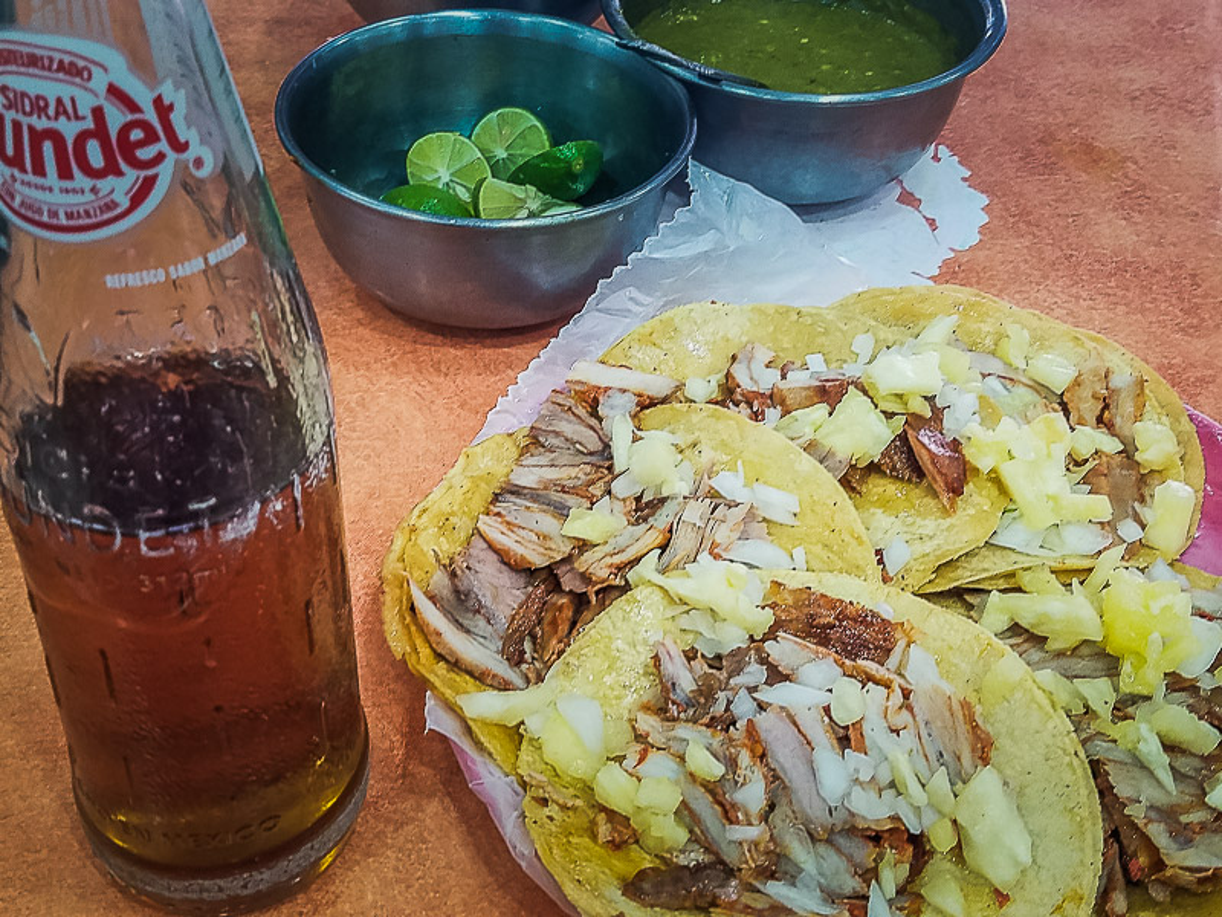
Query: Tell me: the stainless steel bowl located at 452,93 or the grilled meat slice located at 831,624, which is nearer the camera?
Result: the grilled meat slice
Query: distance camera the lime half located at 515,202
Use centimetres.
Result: 48.0 centimetres
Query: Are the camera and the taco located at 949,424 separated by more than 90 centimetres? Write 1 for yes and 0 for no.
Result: 0
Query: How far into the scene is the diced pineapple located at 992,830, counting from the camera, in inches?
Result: 14.0 inches
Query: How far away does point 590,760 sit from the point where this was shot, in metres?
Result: 0.364 metres
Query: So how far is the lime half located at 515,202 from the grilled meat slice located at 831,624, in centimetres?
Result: 16.1 centimetres
